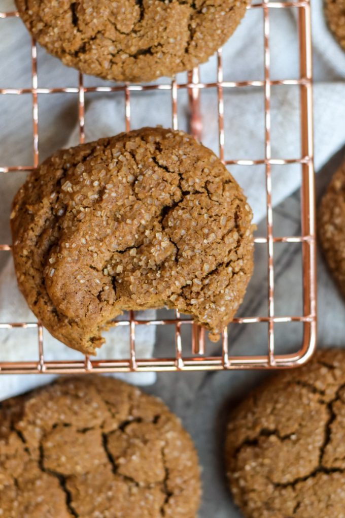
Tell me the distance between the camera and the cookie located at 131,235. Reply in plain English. 0.275m, roughly.
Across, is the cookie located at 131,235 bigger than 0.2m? No
